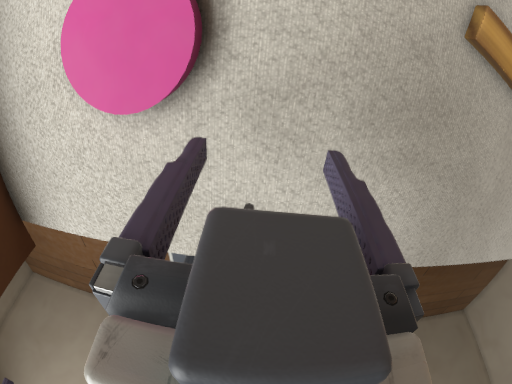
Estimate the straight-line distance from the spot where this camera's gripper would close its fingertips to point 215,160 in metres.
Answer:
0.069

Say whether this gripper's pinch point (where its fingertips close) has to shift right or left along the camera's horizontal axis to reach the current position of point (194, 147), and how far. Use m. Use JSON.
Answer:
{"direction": "left", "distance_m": 0.044}

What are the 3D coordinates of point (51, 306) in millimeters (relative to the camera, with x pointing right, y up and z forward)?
(-1896, -1061, 1595)

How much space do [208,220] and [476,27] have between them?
0.826ft

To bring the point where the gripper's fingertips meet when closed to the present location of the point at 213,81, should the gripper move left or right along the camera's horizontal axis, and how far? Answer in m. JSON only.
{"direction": "left", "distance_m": 0.040}

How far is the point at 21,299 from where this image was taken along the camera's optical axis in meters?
1.527

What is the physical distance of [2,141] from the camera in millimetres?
210

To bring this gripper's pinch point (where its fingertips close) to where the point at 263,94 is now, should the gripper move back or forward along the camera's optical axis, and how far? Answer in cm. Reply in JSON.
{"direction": "forward", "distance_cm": 1.9}

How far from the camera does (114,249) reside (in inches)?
2.87

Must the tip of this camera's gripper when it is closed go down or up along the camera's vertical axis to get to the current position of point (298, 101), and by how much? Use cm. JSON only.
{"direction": "up", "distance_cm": 4.6}

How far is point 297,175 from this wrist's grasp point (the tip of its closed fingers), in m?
0.067

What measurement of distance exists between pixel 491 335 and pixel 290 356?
297.5cm

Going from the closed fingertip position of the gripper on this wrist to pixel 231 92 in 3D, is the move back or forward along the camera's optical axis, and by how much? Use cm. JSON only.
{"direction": "forward", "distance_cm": 1.9}

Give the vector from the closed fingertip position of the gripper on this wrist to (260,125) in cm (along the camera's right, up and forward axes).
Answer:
(-0.3, 2.9, 3.4)

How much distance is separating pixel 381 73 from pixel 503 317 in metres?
2.779

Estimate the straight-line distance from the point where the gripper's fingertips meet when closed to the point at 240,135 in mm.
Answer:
49

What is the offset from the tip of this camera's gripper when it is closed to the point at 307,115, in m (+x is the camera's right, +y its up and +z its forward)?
(0.035, 0.036, 0.027)

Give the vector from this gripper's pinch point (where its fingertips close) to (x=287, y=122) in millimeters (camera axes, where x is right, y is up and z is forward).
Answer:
(19, 31, 31)

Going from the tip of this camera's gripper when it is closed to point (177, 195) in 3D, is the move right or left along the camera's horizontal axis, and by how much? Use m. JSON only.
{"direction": "left", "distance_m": 0.043}

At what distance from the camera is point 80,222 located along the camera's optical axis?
279mm
